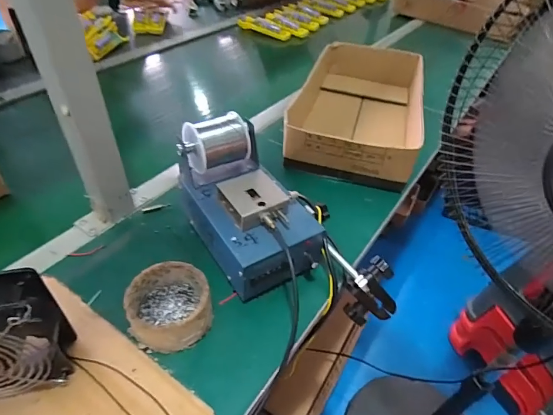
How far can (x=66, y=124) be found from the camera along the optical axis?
422mm

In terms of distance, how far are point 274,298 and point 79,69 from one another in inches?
13.01

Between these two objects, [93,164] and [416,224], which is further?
[416,224]

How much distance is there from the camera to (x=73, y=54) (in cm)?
37.9

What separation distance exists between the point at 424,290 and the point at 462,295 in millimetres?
125

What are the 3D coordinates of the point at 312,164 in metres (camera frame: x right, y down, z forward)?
(0.061, -0.070, 0.614)

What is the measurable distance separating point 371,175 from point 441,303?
0.922m

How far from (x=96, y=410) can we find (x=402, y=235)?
1.279 metres

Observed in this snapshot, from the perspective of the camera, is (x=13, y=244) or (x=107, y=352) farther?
(x=13, y=244)

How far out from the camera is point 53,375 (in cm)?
34.4

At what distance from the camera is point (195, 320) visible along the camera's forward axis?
14.83 inches

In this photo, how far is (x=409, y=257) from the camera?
139.2cm

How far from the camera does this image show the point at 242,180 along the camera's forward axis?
467mm

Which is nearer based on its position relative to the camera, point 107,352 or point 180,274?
point 107,352

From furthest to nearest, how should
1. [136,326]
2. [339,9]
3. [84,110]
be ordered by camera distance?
[339,9] > [84,110] > [136,326]

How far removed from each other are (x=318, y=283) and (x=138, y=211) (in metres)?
0.276

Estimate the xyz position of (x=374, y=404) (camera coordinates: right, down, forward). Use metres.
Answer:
(0.269, 0.537, 1.013)

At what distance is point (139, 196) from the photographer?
560mm

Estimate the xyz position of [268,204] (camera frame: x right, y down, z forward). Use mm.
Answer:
(-8, -4, 426)

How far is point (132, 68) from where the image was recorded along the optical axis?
1196 mm

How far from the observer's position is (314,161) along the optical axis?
0.607m

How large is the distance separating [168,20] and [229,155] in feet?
2.799

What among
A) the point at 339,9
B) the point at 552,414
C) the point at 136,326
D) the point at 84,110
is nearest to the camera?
the point at 136,326
